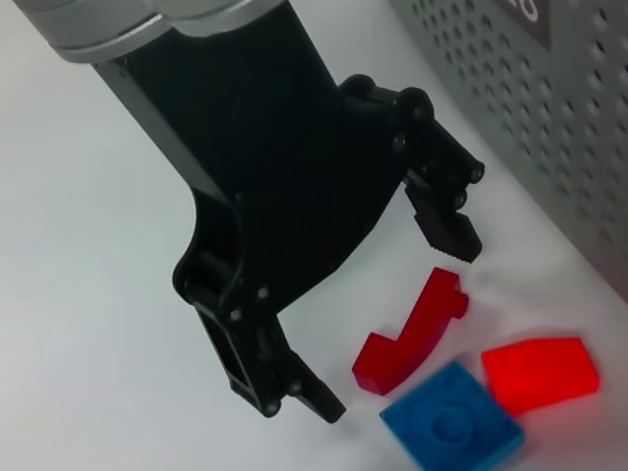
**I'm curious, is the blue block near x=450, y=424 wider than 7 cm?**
Nope.

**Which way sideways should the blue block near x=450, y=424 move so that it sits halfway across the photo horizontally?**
Left.

